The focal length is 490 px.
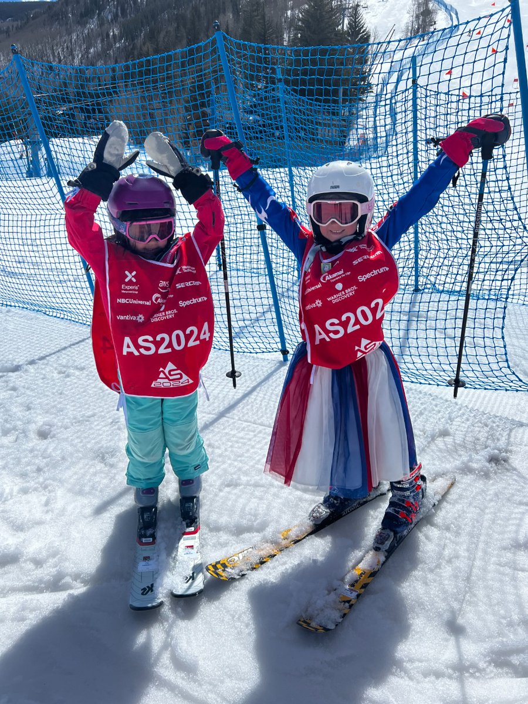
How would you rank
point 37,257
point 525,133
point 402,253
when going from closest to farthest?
1. point 525,133
2. point 402,253
3. point 37,257

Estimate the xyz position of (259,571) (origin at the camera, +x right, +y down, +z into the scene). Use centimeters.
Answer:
(-2, 112, 249)

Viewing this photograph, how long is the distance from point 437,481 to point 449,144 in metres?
1.86

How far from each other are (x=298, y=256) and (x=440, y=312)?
3356 mm

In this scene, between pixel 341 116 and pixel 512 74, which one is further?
pixel 512 74

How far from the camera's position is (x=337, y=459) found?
2.45 m

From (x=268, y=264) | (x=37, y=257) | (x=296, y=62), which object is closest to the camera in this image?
(x=268, y=264)

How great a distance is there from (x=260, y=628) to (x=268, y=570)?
12.3 inches

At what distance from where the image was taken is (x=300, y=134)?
5016mm

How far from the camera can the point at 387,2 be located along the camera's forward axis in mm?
43250

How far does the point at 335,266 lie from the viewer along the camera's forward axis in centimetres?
223

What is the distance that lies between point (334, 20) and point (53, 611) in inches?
995

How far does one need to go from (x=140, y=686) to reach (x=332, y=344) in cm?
165

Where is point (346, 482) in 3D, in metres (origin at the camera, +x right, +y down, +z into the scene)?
(0.41, 0.65, 2.45)

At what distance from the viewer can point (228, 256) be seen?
7.32 m

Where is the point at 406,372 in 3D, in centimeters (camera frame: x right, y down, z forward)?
(119, 17, 408)

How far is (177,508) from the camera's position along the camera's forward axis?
2.91 meters

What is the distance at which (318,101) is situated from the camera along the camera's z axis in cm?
1403

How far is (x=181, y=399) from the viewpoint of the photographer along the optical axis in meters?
2.57

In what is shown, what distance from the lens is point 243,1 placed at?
4631cm

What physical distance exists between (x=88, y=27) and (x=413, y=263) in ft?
249

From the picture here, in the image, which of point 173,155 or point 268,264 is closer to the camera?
point 173,155

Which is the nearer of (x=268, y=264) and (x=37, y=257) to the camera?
(x=268, y=264)
